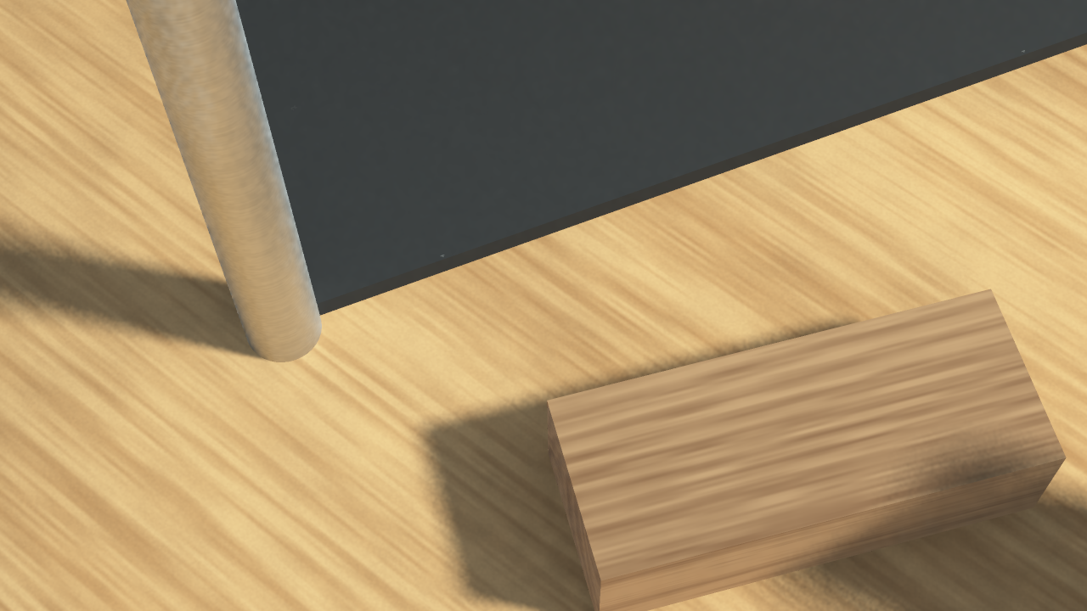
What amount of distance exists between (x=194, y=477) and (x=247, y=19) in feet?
0.39

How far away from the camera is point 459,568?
14.38 inches

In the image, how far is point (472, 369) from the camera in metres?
0.39

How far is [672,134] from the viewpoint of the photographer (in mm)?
408

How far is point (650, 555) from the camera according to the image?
33.8 cm

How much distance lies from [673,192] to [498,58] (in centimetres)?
5.4

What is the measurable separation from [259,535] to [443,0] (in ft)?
0.46

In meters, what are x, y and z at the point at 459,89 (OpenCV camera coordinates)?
(-0.020, -0.051, 0.415)

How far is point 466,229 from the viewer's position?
0.40 m

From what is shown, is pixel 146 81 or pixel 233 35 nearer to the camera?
pixel 233 35

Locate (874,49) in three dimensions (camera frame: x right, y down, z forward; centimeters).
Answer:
(7.9, -6.1, 41.9)

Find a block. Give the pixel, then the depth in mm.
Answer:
(799, 453), 347 mm

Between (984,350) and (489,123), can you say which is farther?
(489,123)

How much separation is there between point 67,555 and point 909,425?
17.6 cm

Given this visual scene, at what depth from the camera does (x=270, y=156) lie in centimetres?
32.5

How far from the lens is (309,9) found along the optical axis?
16.77 inches

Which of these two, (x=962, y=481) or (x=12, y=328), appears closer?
(x=962, y=481)

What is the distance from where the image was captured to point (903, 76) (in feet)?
1.36
